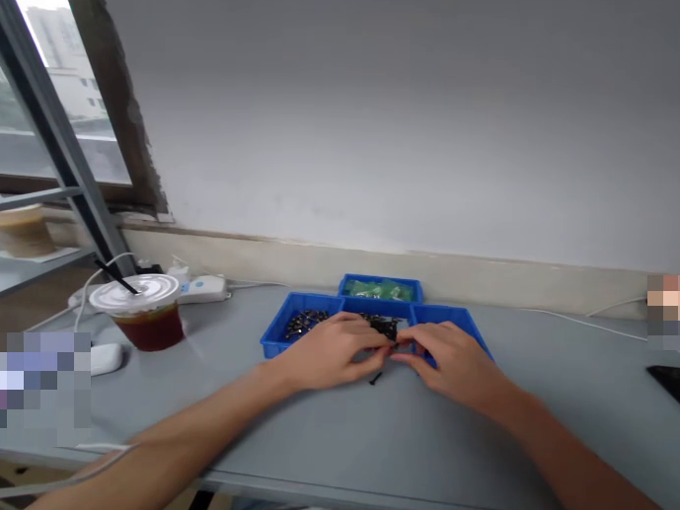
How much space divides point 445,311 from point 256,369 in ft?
1.033

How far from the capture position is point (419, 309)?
508 millimetres

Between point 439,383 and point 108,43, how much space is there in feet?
2.366

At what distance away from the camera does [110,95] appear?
50.2cm

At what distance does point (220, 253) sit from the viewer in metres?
0.665

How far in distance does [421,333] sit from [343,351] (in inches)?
3.48

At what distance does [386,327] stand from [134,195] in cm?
56.7

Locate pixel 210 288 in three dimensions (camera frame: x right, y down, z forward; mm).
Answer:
(-236, 81, 585)

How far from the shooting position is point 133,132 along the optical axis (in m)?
0.528

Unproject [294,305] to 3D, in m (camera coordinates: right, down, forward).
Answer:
(-0.078, 0.115, 0.544)

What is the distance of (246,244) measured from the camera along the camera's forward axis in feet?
2.014

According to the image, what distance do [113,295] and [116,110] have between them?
384mm

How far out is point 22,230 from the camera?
0.589 m

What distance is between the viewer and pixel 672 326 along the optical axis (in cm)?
50.3

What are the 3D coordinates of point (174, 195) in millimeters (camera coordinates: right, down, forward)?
(-300, -143, 591)

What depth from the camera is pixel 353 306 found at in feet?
1.745

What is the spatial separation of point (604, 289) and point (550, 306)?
98 millimetres

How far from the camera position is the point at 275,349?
16.65 inches
